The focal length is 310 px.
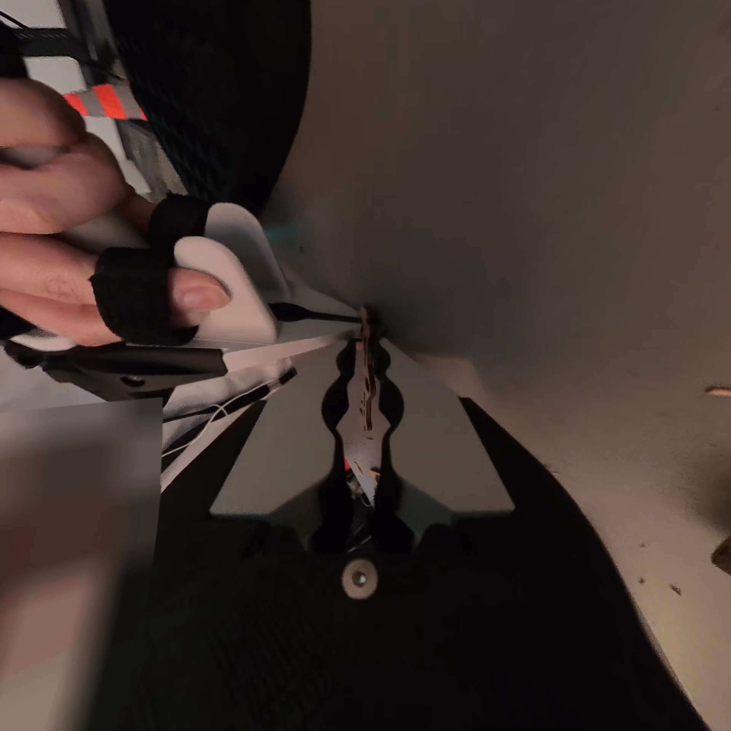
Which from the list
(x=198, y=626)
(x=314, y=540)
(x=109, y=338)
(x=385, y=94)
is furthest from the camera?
(x=314, y=540)

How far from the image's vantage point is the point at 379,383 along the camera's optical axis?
0.595 feet

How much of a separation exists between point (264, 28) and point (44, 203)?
8.5 centimetres

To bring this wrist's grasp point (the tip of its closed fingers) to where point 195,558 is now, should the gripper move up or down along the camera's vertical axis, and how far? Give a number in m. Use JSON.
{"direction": "down", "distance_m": 0.049}

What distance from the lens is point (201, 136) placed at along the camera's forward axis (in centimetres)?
15.0

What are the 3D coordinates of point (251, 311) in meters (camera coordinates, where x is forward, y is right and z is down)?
(0.129, -0.048, -0.023)

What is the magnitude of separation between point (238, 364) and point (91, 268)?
0.060 meters

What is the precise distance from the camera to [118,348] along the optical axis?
129 millimetres

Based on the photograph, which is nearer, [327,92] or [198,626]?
[198,626]

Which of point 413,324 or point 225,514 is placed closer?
point 225,514

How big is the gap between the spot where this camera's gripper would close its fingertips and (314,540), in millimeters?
240

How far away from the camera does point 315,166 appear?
12.7cm

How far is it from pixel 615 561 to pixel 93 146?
232 mm

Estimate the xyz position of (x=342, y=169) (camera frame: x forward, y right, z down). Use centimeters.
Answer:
(11.6, -0.9, -7.4)

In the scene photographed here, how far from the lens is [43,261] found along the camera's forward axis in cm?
10.1

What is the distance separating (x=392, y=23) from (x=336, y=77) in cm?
2.7

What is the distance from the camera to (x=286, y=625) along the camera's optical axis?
0.148ft

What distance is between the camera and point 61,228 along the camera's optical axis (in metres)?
0.101

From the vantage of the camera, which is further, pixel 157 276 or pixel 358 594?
pixel 157 276

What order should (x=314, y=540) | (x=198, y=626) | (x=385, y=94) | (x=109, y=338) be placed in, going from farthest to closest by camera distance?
(x=314, y=540) > (x=109, y=338) > (x=385, y=94) > (x=198, y=626)

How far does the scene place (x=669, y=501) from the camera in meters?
0.084

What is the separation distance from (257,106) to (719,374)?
0.514ft

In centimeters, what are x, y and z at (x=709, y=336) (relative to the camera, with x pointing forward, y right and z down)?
(6.1, 6.9, -0.6)

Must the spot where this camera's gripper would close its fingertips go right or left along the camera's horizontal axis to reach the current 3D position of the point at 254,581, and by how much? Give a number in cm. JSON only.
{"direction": "left", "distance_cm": 1.6}

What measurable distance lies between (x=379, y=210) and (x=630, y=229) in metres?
0.076

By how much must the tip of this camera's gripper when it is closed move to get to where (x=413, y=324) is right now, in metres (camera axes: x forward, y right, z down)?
(-0.023, 0.022, -0.004)

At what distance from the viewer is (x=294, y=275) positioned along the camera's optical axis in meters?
0.195
